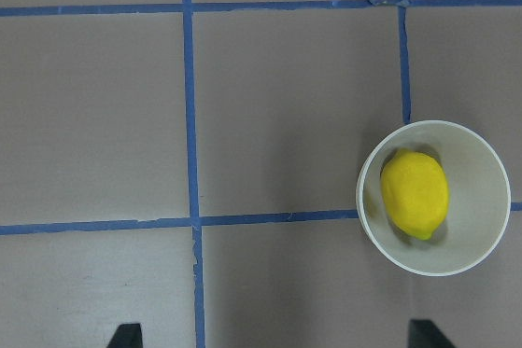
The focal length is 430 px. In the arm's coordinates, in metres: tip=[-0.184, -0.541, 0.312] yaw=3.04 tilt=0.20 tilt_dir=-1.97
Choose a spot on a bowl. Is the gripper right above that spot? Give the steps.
Bowl: at (484, 225)
Where the gripper would land: (236, 250)
Error right in the picture ≈ 0.251 m
Error up in the picture ≈ 0.024 m
Picture right, in the arm's axes = (cos(yaw), sin(yaw)) = (cos(3.04), sin(3.04)) = (-0.995, 0.101)
Picture up, in the arm's axes = (-sin(yaw), cos(yaw)) = (-0.101, -0.995)
Move = error right × picture right + error up × picture up = 0.251 × (-0.995, 0.101) + 0.024 × (-0.101, -0.995) = (-0.252, 0.001) m
New position = tip + move = (-0.184, -0.541) + (-0.252, 0.001) = (-0.436, -0.540) m
Distance to move = √((-0.252)² + 0.001²) = 0.252 m
Lined up (within 0.02 m)? 0.252 ≥ 0.02, so no
